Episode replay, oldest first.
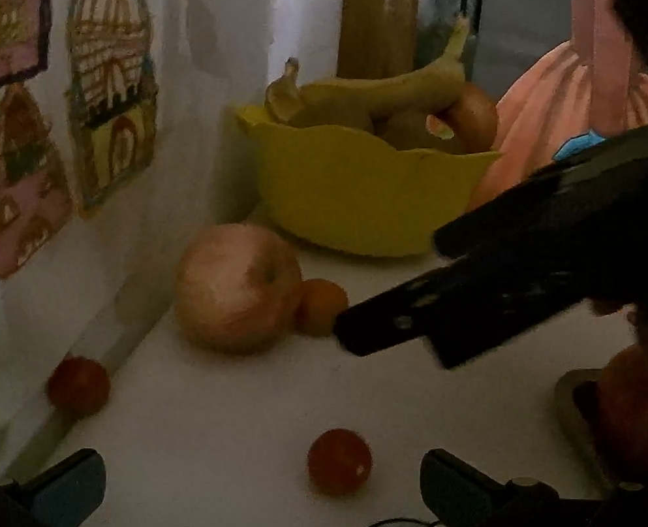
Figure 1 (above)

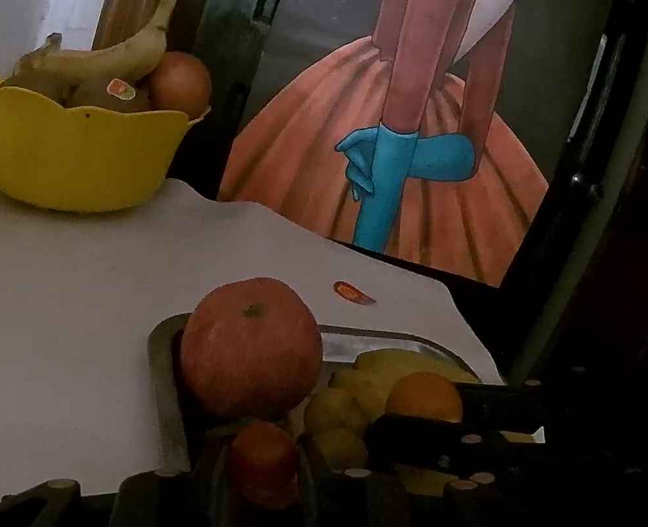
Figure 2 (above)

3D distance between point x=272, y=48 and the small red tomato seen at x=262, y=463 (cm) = 68.5
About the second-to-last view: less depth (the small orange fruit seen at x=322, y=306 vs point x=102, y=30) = point x=102, y=30
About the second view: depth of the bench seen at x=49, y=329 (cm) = 22.6
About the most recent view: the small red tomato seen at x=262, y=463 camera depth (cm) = 13.8
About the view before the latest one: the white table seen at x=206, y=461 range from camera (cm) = 17.7
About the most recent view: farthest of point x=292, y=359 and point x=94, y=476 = point x=292, y=359
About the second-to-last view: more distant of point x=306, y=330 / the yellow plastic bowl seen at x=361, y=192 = yellow plastic bowl seen at x=361, y=192
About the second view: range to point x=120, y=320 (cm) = 25.8
